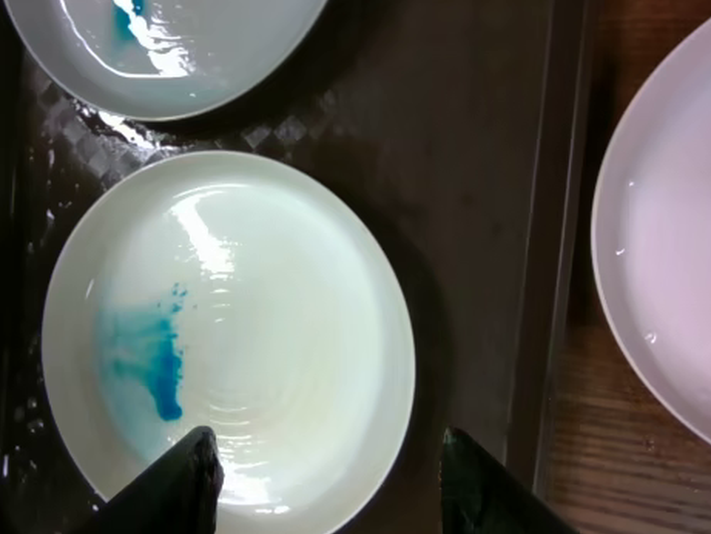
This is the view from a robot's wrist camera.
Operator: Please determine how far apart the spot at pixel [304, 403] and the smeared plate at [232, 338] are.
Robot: Somewhere around 47mm.
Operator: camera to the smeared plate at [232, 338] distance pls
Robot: About 241mm.
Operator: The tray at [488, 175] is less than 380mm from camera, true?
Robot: Yes
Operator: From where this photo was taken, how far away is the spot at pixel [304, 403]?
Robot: Maybe 234mm.
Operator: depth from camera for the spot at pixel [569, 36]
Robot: 210mm or so.
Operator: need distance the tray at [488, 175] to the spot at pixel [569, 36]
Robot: My estimate is 65mm.
